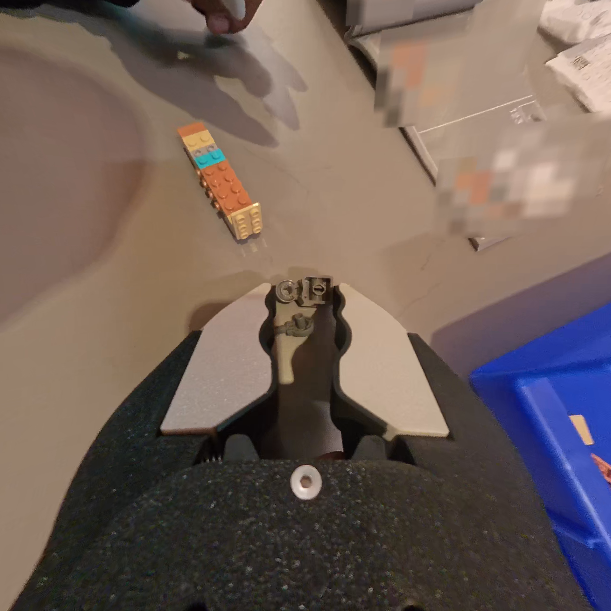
Input: In three-dimensional space, how far apart are the point at [353, 194] and the point at [307, 49]?
Output: About 0.127 m.
Input: I'd like the distance from the camera to the point at [307, 49].
Output: About 0.196 m.
Input: Checking: how far is the point at [344, 165] from my camera right now?
Output: About 0.177 m.
Input: The point at [467, 338] to the point at [338, 227], how far?
Output: About 0.106 m.
Input: Compute the depth of the point at [358, 189] in camera coordinates.
Output: About 0.174 m.
Input: Roughly how far is the point at [344, 165] from the point at [358, 189] in the actual scene?
Output: About 0.020 m.
Input: What's the range from the camera to the point at [254, 278]?
Output: About 0.152 m.
Input: In this picture, how far from the camera is the point at [338, 227]?
Output: About 0.165 m.
